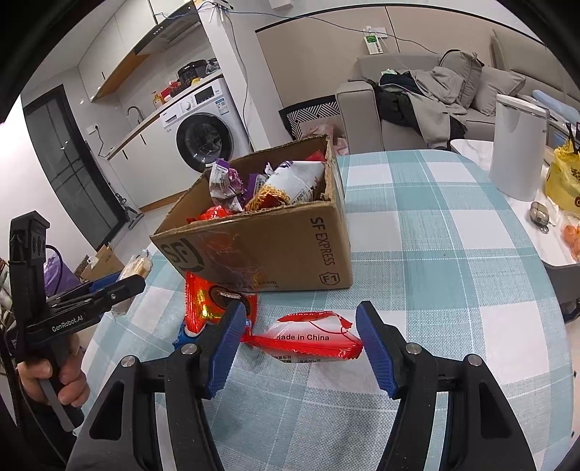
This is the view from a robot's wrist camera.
Question: Camera distance of the spot at [324, 63]? Roughly is fine. Spell it out.
Answer: one hundred thirty-seven centimetres

Question: Looking at this photo, what's the depth of the spot at [354, 226]? Roughly is fine. Spell it out.
Answer: thirty centimetres

Question: Guess how far the spot at [348, 361] is from the lens. Roughly is fine. Spell it out.
Answer: eighteen centimetres

Question: Report the depth value at the spot at [150, 179]. Roughly is fine. Spell it out.
Answer: one hundred ninety-five centimetres

Question: Depth of the spot at [390, 290] from the viewer? Roughly is fine. Spell it out.
Answer: twenty-two centimetres

Question: I need to know if the spot at [316, 291] is closer than 11 centimetres to the camera.
Answer: no

Question: If I'm looking through this camera, how far away is the spot at [488, 238]? Roughly is fine. Spell it out.
Answer: twenty-one centimetres

